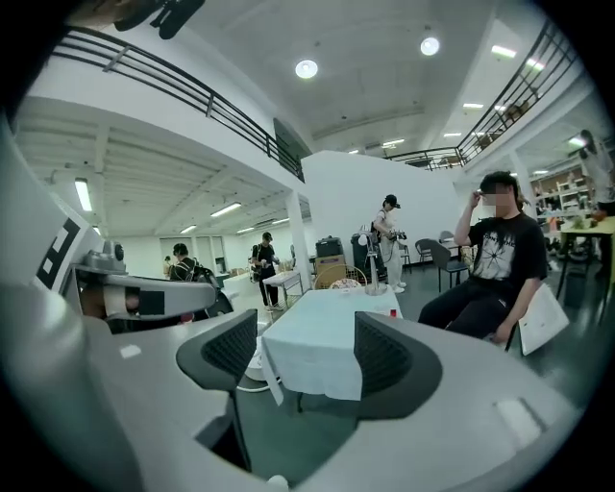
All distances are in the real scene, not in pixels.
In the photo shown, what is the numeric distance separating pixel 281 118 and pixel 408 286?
5.235m

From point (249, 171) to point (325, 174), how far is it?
2.265 metres

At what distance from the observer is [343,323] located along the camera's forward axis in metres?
0.589

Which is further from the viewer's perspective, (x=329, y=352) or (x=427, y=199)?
(x=427, y=199)

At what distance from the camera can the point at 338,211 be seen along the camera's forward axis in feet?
11.913

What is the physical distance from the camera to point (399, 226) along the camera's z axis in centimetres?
303.9

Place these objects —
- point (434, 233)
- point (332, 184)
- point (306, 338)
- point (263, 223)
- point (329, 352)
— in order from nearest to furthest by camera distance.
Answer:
1. point (329, 352)
2. point (306, 338)
3. point (434, 233)
4. point (332, 184)
5. point (263, 223)

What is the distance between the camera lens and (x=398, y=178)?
3.020 m

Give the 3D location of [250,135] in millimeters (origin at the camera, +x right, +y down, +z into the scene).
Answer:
(-1147, -2203, 2527)

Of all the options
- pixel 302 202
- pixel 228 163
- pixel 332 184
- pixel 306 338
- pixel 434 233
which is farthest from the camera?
pixel 302 202

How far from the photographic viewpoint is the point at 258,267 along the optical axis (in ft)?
8.734

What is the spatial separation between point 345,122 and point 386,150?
99.52 inches

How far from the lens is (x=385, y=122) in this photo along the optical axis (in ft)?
15.045

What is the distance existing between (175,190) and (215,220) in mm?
2702

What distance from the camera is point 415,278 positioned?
2316 millimetres

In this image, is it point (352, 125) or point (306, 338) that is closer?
point (306, 338)

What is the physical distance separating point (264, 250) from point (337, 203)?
2.171 m

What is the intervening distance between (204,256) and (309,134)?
6.984 metres

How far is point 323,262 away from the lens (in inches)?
117.72

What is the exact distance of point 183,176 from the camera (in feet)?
6.569

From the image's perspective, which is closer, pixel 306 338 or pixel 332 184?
pixel 306 338

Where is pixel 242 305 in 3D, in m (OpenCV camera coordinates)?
(-1.607, 1.617, 3.381)

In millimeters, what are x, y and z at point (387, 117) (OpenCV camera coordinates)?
(3332, -5044, 4357)
